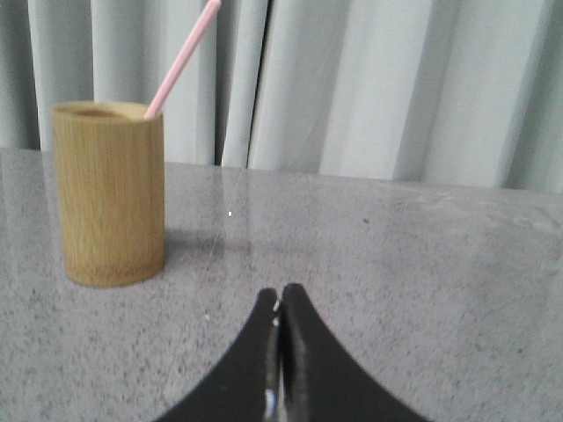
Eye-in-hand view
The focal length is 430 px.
Looking at point (337, 16) and point (426, 312), what sits nearer the lens is point (426, 312).
Relative to the camera, point (245, 19) sits at a depth of 61.0 cm.
From the viewpoint of this photo, point (328, 367) is 7.6 cm away.
The range from the camera to point (419, 295) is 35.7 cm.
The range from the camera to point (200, 77) is 64.3 cm.
